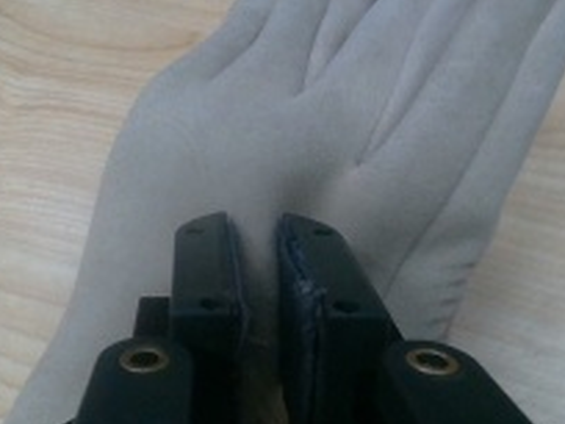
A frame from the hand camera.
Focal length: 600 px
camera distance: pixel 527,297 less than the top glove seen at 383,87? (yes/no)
no
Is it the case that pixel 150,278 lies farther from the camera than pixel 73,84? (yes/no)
no
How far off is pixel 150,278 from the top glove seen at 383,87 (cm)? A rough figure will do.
6
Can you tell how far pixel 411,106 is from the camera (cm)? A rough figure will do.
11
